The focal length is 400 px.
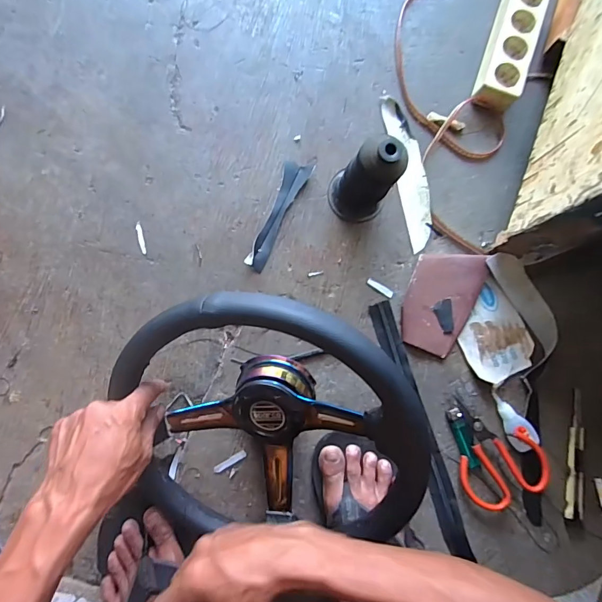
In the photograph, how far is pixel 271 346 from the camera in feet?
1.768

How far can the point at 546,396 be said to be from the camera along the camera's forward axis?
0.590 meters

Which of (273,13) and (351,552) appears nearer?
(351,552)

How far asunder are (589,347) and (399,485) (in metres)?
0.361

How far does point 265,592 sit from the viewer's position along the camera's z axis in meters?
0.338

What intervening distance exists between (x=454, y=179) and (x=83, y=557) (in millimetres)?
722

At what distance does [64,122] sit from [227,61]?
0.248m

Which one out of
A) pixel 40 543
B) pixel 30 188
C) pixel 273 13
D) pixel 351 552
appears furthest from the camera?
pixel 273 13

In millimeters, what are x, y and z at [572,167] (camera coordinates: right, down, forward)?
(291, -145, 454)

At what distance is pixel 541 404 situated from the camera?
591 millimetres

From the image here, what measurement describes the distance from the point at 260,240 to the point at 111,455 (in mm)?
319

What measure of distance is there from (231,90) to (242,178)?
0.436ft

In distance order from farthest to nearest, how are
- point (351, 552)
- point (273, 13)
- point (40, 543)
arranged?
1. point (273, 13)
2. point (351, 552)
3. point (40, 543)

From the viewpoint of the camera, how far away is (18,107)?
526 millimetres

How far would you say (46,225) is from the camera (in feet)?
1.685

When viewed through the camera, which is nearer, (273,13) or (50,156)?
(50,156)

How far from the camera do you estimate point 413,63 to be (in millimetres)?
604

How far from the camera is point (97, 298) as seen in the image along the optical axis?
1.687 ft

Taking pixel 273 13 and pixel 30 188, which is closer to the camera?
pixel 30 188

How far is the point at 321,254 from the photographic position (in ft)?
1.831

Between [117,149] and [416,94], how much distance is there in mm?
440

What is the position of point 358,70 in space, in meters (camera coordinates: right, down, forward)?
(0.082, -0.342, 0.596)

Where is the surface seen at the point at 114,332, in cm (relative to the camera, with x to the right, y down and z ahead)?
(-25.1, 4.2, 51.4)
